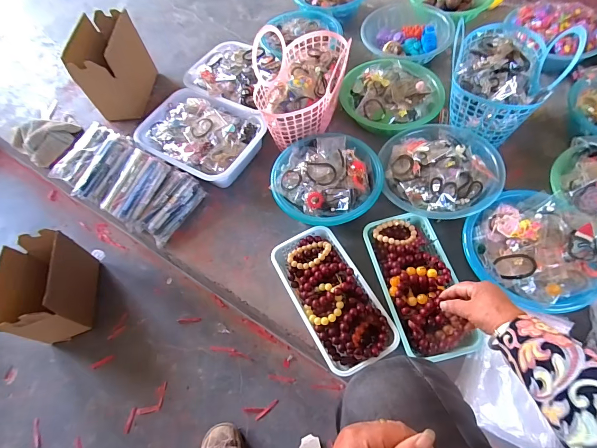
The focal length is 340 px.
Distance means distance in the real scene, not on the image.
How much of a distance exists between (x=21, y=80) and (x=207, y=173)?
825 mm

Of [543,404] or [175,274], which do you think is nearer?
[543,404]

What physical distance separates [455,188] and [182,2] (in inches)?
46.59

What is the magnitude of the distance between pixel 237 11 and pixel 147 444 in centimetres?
129.3

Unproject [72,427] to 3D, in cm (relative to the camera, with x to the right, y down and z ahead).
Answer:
(-49.7, 44.8, 73.8)

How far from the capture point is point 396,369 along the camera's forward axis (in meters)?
0.359

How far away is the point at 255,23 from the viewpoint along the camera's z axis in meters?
1.149

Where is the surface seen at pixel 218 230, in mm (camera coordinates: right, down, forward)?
(-179, 15, 758)

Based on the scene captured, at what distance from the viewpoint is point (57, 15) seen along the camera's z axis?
129.2cm

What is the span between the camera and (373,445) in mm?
268

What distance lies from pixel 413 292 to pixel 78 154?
0.785m

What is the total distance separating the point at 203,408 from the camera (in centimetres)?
74.2

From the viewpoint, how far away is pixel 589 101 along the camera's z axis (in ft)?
2.379

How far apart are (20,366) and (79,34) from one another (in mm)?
809

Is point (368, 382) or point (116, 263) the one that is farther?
point (116, 263)

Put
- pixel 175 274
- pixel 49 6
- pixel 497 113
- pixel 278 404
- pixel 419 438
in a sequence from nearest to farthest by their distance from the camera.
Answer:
1. pixel 419 438
2. pixel 497 113
3. pixel 278 404
4. pixel 175 274
5. pixel 49 6

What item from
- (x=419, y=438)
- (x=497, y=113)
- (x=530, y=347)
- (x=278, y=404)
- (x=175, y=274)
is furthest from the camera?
(x=175, y=274)

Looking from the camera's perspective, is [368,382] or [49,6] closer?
[368,382]

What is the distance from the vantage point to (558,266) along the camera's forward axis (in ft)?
1.769

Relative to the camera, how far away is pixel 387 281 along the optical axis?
604mm

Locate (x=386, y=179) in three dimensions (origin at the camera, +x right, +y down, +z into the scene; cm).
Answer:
(18.3, -9.2, 70.5)

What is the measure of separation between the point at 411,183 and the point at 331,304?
0.947ft

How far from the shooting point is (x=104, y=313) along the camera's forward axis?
0.861m
